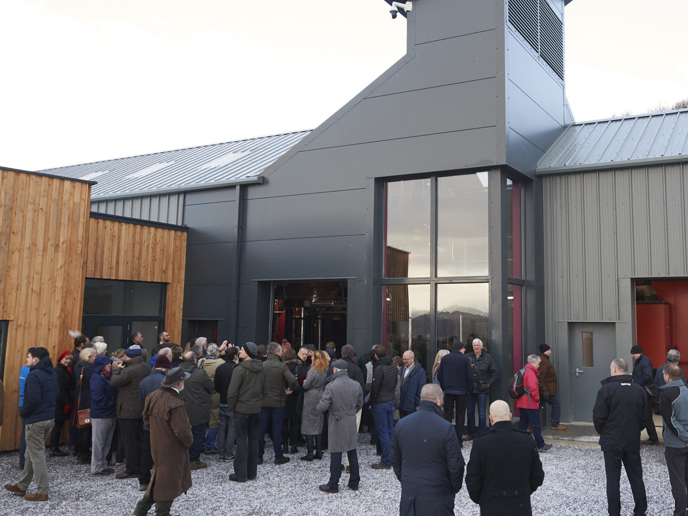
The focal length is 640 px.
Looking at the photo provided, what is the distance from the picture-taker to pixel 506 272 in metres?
11.1

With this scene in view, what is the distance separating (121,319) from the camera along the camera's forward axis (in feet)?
46.3

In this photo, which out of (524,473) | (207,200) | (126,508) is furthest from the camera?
(207,200)

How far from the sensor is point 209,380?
9.03 meters

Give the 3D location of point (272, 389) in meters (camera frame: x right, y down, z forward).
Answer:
(-0.90, 1.73, 8.70)

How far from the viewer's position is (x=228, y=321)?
14632mm

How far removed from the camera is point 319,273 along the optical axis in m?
13.3

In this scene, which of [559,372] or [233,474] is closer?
[233,474]

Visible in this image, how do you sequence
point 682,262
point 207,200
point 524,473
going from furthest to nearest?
point 207,200 → point 682,262 → point 524,473

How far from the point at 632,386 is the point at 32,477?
7.34 m

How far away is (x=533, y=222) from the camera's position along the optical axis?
1189cm

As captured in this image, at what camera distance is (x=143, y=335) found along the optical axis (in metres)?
14.7

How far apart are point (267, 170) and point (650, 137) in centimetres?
815

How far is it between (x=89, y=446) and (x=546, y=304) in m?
8.02

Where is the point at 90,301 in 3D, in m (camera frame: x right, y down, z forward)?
(-5.00, 0.85, 13.70)

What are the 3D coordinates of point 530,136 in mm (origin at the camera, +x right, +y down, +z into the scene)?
(3679, -2399, 12078)

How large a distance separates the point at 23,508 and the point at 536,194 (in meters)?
9.35

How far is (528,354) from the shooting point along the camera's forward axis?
457 inches

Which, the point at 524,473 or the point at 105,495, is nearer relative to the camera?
the point at 524,473

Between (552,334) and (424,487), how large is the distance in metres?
8.00

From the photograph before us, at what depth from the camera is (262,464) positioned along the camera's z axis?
957 centimetres

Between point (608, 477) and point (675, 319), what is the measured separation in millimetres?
8433

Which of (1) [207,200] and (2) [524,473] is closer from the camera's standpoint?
(2) [524,473]
